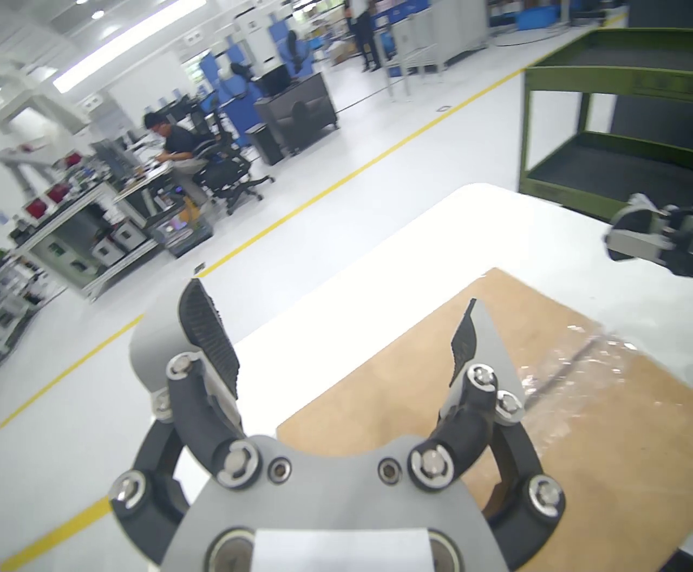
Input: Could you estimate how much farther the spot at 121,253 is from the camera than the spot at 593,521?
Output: Along the optical axis, the spot at 121,253 is offset behind the spot at 593,521 by 258 centimetres.
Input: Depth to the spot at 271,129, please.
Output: The spot at 271,129 sits 339 centimetres from the camera.
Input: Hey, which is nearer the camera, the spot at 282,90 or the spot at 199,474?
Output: Of the spot at 282,90 and the spot at 199,474, the lower depth value goes to the spot at 199,474.
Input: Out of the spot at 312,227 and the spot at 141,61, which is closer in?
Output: Of the spot at 312,227 and the spot at 141,61, the one in front from the camera's view is the spot at 312,227.
